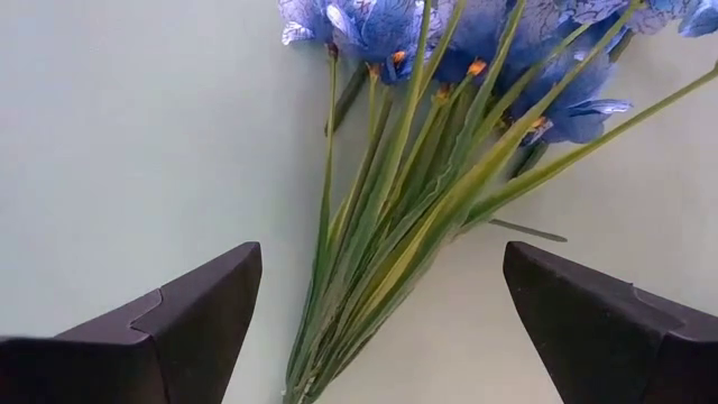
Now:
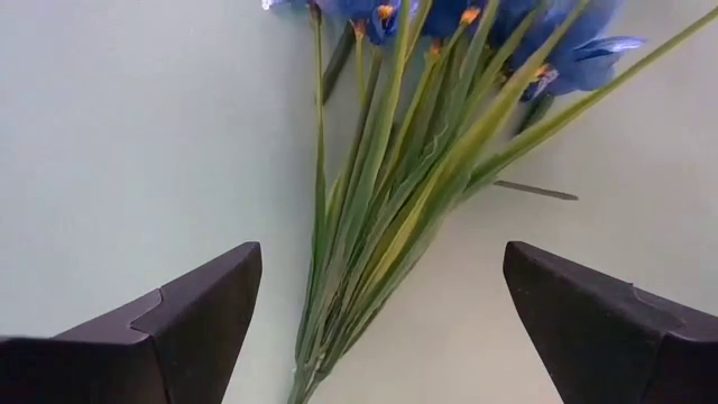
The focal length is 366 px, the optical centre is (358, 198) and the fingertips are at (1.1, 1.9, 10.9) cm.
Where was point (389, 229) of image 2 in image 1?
[388, 258]
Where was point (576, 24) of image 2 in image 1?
[571, 85]
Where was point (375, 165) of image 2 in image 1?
[380, 198]
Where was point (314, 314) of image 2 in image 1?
[309, 338]
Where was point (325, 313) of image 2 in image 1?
[320, 337]
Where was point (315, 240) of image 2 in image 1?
[316, 264]
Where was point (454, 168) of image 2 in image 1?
[454, 206]
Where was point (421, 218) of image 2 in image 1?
[419, 250]
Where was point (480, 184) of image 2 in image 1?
[477, 221]
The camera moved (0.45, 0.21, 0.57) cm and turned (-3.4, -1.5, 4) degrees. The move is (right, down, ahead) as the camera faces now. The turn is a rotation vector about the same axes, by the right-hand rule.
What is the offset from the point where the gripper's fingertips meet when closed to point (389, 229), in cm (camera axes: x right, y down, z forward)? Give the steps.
Same point in image 1: (388, 258)
Lens distortion: small
With the camera's turn undone = (388, 258) rotated by (3.4, 1.5, -4) degrees = (401, 233)
Disparity in x = 401 − 389 = 12 px
Pixels from centre = 401 − 358 = 43 px
Depth = (focal length × move right − pixels from centre × move ahead) / disparity = (366 × 0.45 − 43 × 0.57) / 12 = (164.7 − 24.51) / 12 = 140.19 / 12 = 11.7 cm
Right of the camera = (x − centre x) × depth / focal length = (389 − 358) × 11.7 / 366 = 1.0 cm
Down from the camera = (y − centre y) × depth / focal length = (229 − 198) × 11.7 / 366 = 1.0 cm
Offset = (right, down, depth) − fingertips = (1.0, 1.0, 11.7) − (1.1, 1.9, 10.9) = (-0.1, -0.9, 0.8) cm
Between the fingers? maybe
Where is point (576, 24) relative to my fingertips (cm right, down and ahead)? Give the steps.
Same point in image 1: (571, 85)
Lens distortion: small
With the camera's turn undone = (571, 85) rotated by (3.4, 1.5, -4) degrees = (579, 43)
Disparity in y = 43 − 24 = 19 px
Pixels from centre = 43 − 198 = -155 px
Depth = (focal length × move down − pixels from centre × move ahead) / disparity = (366 × 0.21 − (-155) × 0.57) / 19 = (76.86 − (-88.35)) / 19 = 165.21 / 19 = 8.7 cm
Right of the camera = (x − centre x) × depth / focal length = (576 − 358) × 8.7 / 366 = 5.2 cm
Down from the camera = (y − centre y) × depth / focal length = (24 − 198) × 8.7 / 366 = -4.1 cm
Offset = (right, down, depth) − fingertips = (5.2, -4.1, 8.7) − (1.1, 1.9, 10.9) = (4.1, -6.0, -2.2) cm
Between the fingers? no
